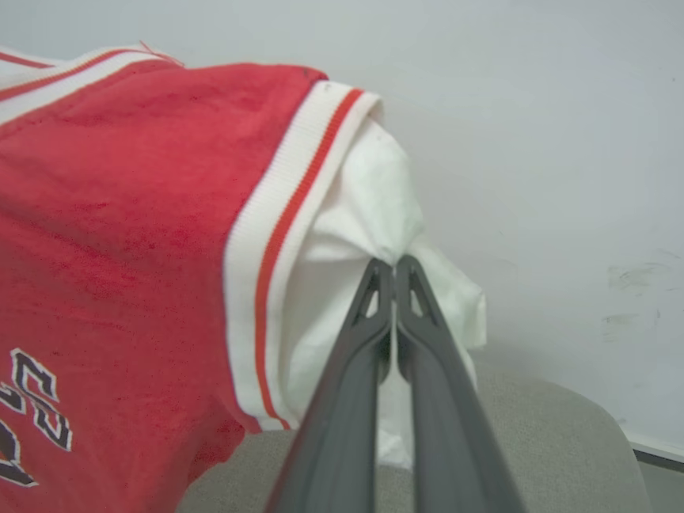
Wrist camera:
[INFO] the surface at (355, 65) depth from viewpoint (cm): 50.1
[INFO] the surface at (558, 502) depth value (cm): 39.0
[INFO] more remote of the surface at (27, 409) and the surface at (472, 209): surface at (472, 209)
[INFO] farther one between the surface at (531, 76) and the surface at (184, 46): surface at (184, 46)
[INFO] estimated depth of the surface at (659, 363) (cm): 62.6
